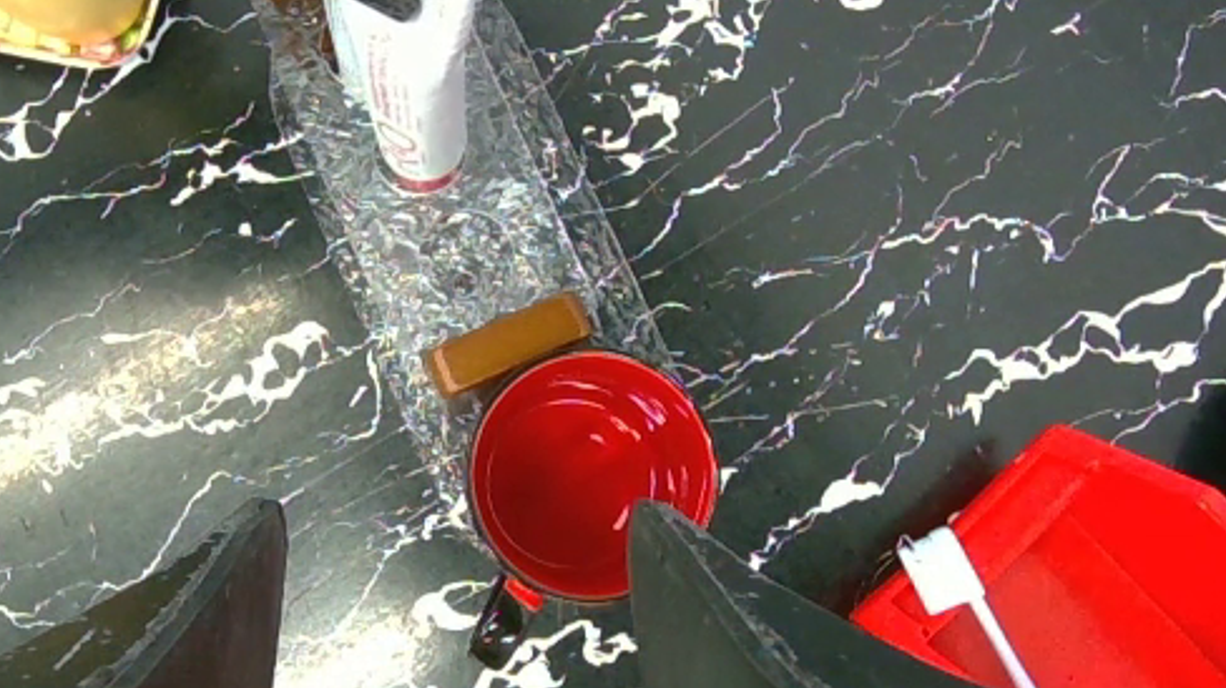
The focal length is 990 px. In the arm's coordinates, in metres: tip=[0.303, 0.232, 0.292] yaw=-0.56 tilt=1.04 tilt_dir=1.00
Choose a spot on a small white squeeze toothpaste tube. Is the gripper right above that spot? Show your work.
Small white squeeze toothpaste tube: at (403, 69)
Where the gripper would land: (462, 555)
Gap right in the picture ~ -0.015 m
Gap up in the picture ~ 0.133 m
Picture right, in the arm's axes = (cos(yaw), sin(yaw)) = (cos(-0.56), sin(-0.56)) = (0.847, -0.531)
Picture up, in the arm's axes = (-sin(yaw), cos(yaw)) = (0.531, 0.847)
Move = gap right * picture right + gap up * picture up = -0.015 * (0.847, -0.531) + 0.133 * (0.531, 0.847) = (0.058, 0.121) m
Target = tip + move = (0.303, 0.232) + (0.058, 0.121) = (0.361, 0.353) m
Distance to move = sqrt(0.058**2 + 0.121**2) = 0.134 m
Lined up (within 0.02 m)? 0.134 >= 0.02, so no
